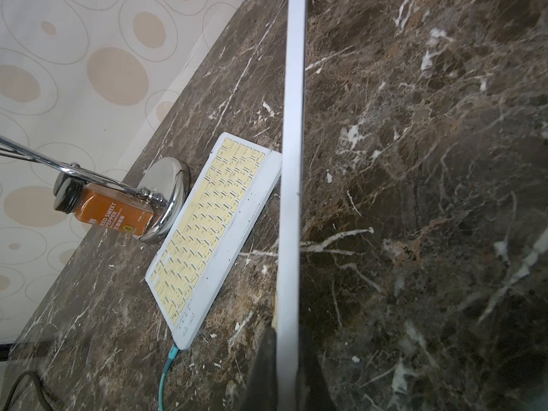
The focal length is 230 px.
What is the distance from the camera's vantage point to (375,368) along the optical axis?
161mm

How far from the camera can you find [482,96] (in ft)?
0.561

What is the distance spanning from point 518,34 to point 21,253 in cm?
93.6

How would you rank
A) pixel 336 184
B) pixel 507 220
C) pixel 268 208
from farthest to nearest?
pixel 268 208, pixel 336 184, pixel 507 220

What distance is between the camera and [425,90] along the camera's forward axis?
199 millimetres

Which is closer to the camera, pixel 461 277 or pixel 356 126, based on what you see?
pixel 461 277

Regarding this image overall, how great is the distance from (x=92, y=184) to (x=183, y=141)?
0.170 metres

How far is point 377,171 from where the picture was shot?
20.1 cm

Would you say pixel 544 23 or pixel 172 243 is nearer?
pixel 544 23

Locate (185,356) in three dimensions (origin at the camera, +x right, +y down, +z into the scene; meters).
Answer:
(-0.102, 0.164, 0.274)

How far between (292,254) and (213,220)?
0.253 meters

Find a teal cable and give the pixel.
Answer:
[168, 364]

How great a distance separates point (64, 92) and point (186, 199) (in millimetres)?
358

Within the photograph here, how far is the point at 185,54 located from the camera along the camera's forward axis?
1.758ft

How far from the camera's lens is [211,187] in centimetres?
33.9

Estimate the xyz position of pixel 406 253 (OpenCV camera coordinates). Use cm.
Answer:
(10.1, 3.5, 17.0)

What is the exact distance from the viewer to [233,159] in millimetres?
329

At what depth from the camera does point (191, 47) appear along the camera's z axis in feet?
1.749
